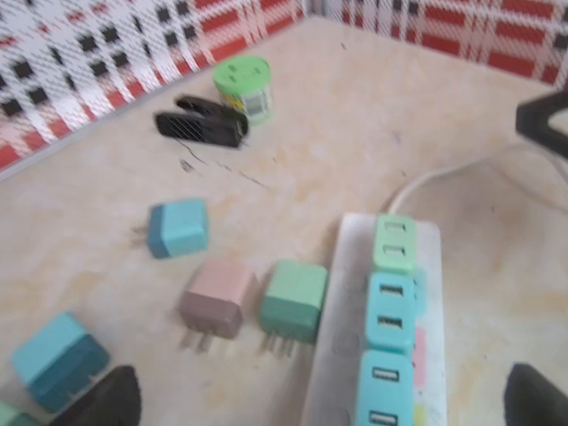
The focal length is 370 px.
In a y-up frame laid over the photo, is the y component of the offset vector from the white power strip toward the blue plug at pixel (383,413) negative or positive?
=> Negative.
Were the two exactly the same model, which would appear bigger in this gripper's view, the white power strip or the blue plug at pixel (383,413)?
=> The blue plug.
